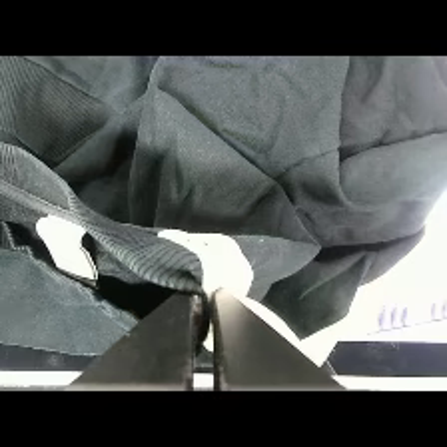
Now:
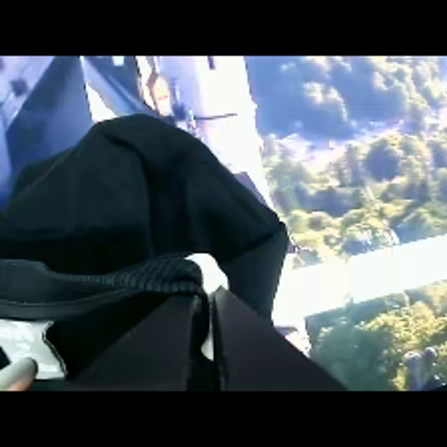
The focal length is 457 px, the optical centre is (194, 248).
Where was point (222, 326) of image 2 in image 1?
on the gripper
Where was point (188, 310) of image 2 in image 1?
on the gripper
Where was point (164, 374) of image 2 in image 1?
on the gripper
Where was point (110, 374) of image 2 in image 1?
on the gripper
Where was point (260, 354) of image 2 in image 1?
on the gripper
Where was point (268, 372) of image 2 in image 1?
on the gripper
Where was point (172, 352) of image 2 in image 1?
on the gripper
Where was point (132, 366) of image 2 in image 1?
on the gripper
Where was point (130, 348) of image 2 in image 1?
on the gripper
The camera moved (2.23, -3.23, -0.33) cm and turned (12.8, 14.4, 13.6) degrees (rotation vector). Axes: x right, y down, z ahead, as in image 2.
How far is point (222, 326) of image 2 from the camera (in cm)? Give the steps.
Same point in image 1: it moves with the camera, so can't triangulate
Depth ~ 12.4 cm
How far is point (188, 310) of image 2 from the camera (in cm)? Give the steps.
Same point in image 1: it moves with the camera, so can't triangulate
Depth ~ 13.5 cm
